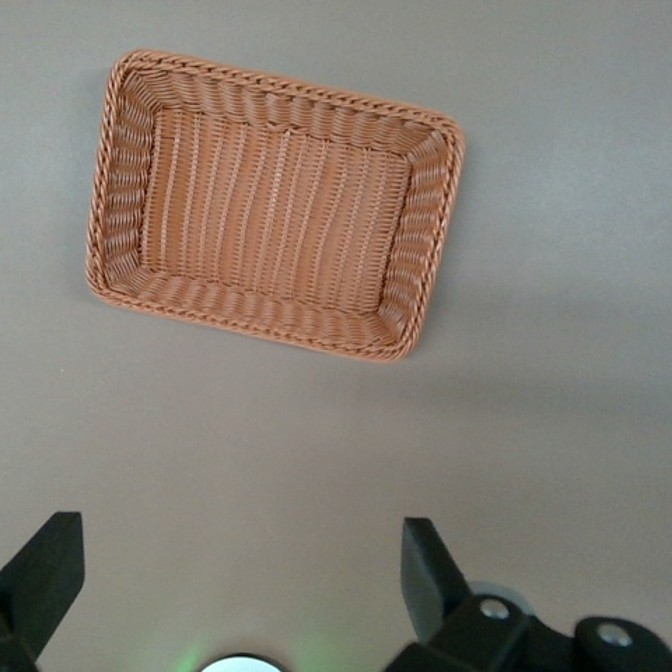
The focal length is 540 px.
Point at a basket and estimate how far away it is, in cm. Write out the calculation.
Pixel: (270, 206)
Edges: (97, 168), (442, 244)
Size in pixels = √((442 - 97)² + (244 - 168)²) = 353 px
Actual size ≈ 34.5 cm
Depth = focal length × actual size / size in pixels = 540 × 34.5 / 353 = 52.8 cm
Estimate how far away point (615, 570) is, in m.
0.665
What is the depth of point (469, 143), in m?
0.567
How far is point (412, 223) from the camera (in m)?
0.562
